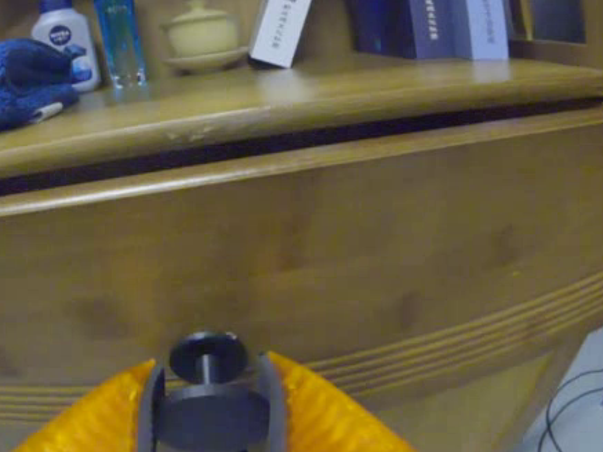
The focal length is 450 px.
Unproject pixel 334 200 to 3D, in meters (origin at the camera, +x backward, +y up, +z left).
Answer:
(-0.140, 0.009, -0.010)

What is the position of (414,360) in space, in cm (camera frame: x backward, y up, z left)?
(-18.1, -6.5, -5.0)

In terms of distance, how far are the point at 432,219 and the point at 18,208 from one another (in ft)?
0.44

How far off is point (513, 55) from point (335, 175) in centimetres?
26.6

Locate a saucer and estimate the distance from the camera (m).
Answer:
(209, 64), 0.379 m

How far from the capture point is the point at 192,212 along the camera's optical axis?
0.13 m

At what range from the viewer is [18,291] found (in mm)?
128

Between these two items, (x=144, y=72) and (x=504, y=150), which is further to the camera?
(x=144, y=72)

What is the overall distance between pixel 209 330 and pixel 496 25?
0.31 metres

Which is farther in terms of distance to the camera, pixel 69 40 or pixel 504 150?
pixel 69 40

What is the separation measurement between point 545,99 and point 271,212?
16.9cm

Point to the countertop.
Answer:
[289,93]

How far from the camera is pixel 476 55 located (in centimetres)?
29.7

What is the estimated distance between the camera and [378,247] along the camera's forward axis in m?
0.15

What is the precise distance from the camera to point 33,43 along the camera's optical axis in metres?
0.24

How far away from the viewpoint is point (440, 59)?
310 mm

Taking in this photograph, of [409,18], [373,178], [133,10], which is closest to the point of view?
[373,178]

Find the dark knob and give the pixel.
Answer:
(209, 361)

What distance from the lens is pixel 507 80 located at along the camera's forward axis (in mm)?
201

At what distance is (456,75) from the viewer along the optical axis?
22.1 cm
